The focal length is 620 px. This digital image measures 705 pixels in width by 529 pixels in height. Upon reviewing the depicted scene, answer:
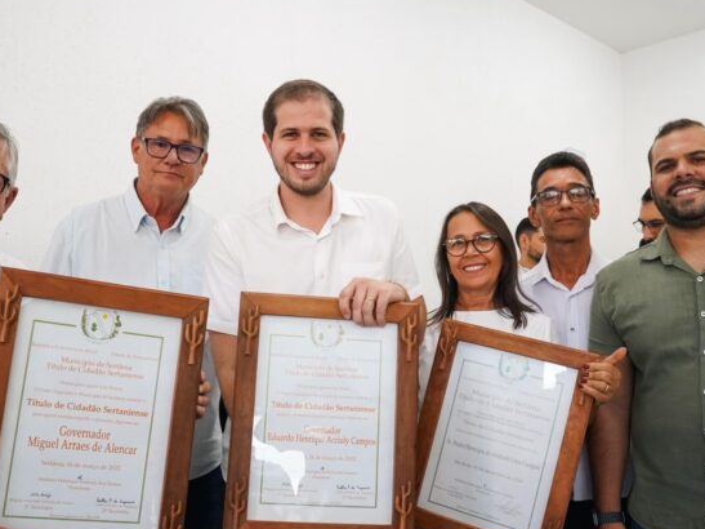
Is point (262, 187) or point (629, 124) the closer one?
point (262, 187)

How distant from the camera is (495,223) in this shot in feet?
6.79

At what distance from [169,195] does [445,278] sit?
3.30 feet

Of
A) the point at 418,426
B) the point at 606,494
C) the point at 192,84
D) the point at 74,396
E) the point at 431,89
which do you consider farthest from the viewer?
the point at 431,89

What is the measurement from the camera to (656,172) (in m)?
2.03

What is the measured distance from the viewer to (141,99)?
274 cm

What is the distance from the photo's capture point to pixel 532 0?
494cm

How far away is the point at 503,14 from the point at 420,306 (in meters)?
3.93

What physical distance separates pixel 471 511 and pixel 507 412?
257mm

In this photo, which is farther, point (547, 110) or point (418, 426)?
point (547, 110)

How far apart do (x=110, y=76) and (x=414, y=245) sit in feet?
6.97

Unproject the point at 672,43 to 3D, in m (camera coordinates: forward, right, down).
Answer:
(5.66, 2.81, -1.95)

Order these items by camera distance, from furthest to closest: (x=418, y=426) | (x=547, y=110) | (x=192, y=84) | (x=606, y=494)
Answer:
1. (x=547, y=110)
2. (x=192, y=84)
3. (x=606, y=494)
4. (x=418, y=426)

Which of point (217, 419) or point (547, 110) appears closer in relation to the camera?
point (217, 419)

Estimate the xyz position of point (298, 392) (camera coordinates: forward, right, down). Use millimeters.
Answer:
(1374, -121, 285)

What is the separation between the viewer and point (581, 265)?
7.73ft

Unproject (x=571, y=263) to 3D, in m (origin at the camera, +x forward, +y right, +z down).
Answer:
(2.35, 0.81, 0.00)

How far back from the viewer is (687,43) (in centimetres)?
557

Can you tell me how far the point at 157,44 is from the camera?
280 centimetres

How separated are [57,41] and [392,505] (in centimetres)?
225

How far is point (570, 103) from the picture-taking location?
533cm

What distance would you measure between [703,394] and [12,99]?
2.59 m

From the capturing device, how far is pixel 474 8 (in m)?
4.53
